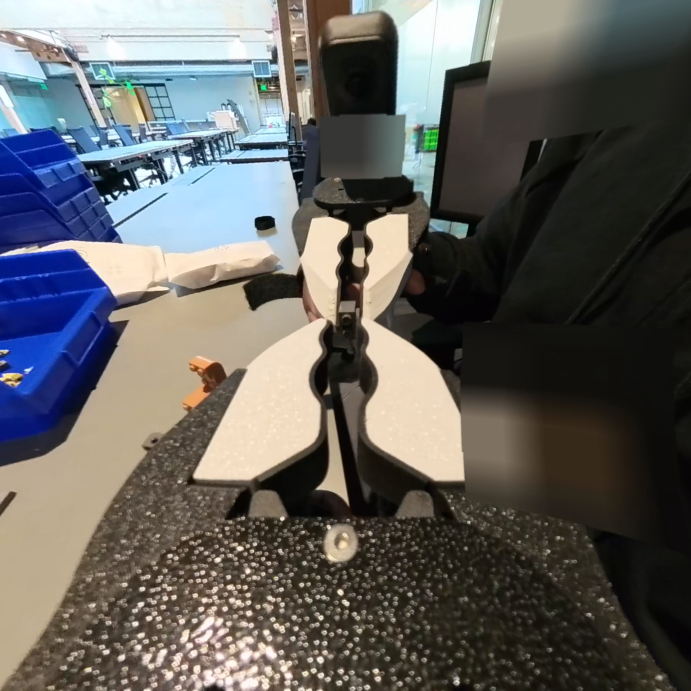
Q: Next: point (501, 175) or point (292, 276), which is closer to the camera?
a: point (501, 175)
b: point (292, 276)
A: b: point (292, 276)
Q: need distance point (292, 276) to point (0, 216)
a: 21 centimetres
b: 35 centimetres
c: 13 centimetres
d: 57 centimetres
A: d: 57 centimetres
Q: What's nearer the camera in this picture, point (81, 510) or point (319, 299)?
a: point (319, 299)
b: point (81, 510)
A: a: point (319, 299)
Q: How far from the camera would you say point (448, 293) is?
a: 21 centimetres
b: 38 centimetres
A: b: 38 centimetres
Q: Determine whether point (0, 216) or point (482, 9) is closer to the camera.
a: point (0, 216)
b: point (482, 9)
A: a: point (0, 216)
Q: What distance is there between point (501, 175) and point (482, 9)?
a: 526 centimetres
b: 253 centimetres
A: b: 253 centimetres
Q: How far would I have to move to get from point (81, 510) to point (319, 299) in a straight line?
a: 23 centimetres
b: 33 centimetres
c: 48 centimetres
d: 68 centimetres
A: a: 23 centimetres
